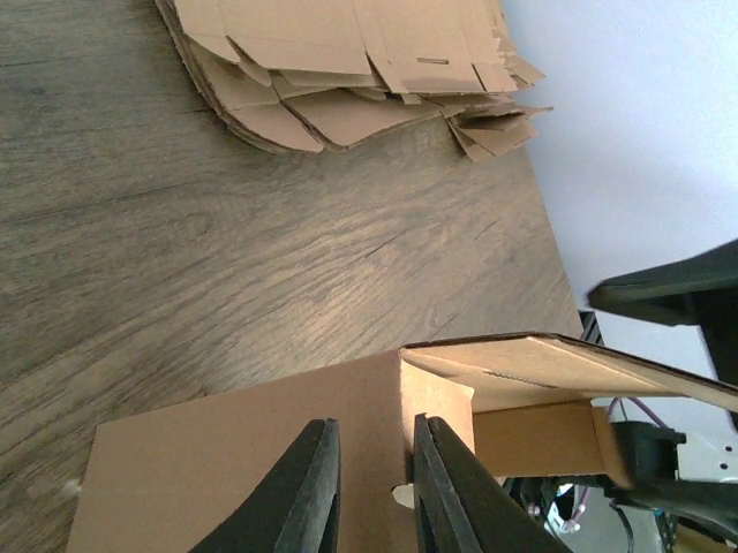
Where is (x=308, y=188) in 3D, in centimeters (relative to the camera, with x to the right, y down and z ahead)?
(-5.1, -7.2, 35.5)

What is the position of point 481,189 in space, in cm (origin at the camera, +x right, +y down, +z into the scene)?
(13.4, -11.3, 56.3)

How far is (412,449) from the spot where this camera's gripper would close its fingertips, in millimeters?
8

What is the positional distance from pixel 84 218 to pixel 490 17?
50.8 centimetres

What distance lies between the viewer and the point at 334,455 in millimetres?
88

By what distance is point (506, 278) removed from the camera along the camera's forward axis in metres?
0.576

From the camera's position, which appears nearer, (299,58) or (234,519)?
(234,519)

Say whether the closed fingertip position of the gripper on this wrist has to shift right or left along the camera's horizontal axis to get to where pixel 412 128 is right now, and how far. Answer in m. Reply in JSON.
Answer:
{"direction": "right", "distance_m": 0.040}

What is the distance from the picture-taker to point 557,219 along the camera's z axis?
0.756m

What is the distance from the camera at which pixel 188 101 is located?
0.955ft

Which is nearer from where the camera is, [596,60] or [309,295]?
[309,295]

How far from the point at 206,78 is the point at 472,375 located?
0.867ft

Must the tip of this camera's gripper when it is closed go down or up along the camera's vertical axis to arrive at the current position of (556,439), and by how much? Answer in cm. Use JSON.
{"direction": "down", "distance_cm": 2.7}

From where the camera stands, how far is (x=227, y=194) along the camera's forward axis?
0.302m

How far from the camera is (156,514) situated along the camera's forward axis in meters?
0.152

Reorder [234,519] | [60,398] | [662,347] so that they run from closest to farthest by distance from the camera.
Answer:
[234,519] → [60,398] → [662,347]

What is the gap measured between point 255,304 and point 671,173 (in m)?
0.631

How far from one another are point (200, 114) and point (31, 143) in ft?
0.328

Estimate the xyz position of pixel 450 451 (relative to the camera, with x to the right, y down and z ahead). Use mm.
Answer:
(13, 29, 75)

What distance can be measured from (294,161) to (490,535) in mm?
329

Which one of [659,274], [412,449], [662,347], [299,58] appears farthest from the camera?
[662,347]

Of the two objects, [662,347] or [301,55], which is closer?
[301,55]

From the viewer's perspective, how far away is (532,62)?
0.684 m

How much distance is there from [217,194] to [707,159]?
651 mm

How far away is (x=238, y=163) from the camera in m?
0.312

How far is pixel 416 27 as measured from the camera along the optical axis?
1.426 feet

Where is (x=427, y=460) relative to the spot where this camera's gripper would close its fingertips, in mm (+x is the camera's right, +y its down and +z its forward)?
(9, -4, -18)
